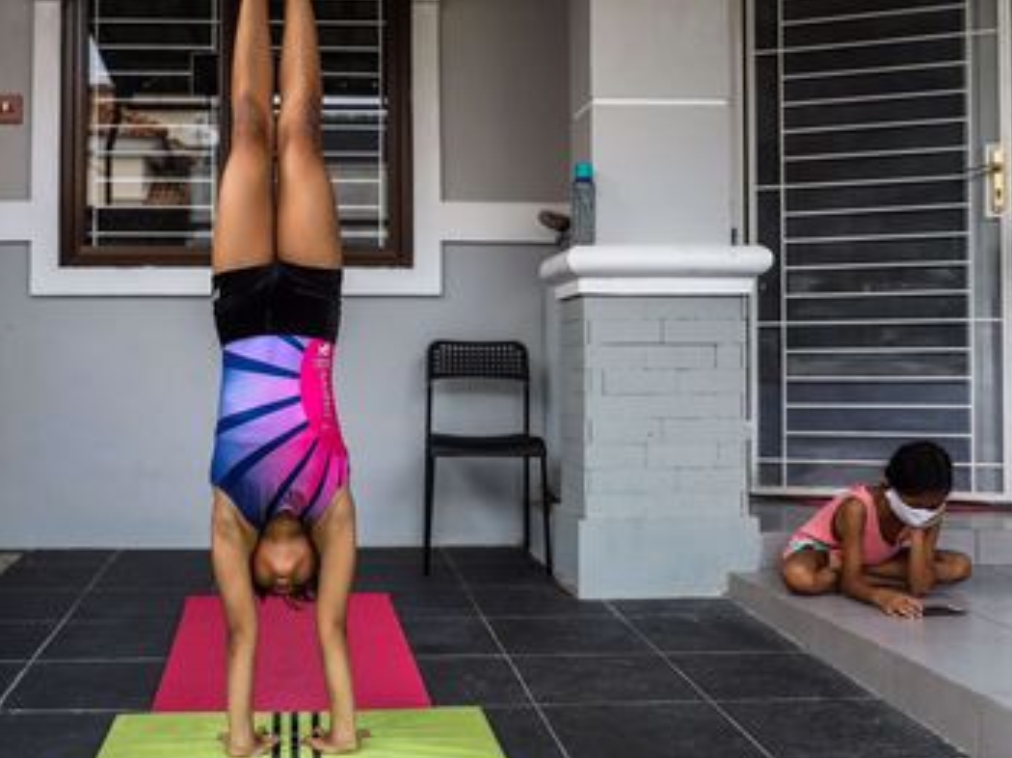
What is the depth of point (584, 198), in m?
3.986
